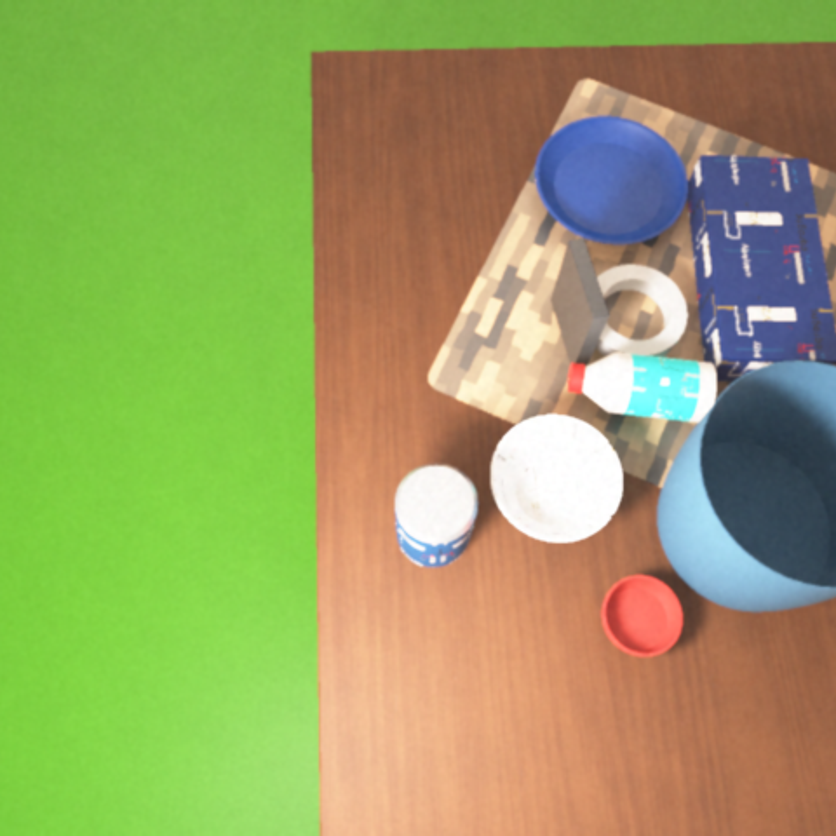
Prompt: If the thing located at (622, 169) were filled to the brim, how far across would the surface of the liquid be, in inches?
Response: 6.7 inches

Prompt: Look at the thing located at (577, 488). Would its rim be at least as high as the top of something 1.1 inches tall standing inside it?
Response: yes

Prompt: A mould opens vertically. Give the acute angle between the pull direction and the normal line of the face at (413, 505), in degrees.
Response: 0°

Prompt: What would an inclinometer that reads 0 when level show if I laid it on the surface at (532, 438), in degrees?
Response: 63°

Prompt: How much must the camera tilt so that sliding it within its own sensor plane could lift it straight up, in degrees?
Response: 69°

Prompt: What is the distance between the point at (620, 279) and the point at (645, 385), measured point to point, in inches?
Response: 5.8 inches

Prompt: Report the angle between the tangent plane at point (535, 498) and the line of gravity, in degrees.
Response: 90°

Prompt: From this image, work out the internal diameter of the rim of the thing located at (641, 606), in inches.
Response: 2.8 inches

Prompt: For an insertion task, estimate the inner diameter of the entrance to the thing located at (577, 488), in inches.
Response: 4.8 inches

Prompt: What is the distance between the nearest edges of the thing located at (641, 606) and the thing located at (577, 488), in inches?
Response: 2.2 inches

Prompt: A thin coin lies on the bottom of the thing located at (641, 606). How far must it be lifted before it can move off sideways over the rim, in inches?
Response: 0.9 inches

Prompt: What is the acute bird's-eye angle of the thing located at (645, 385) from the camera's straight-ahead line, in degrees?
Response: 85°

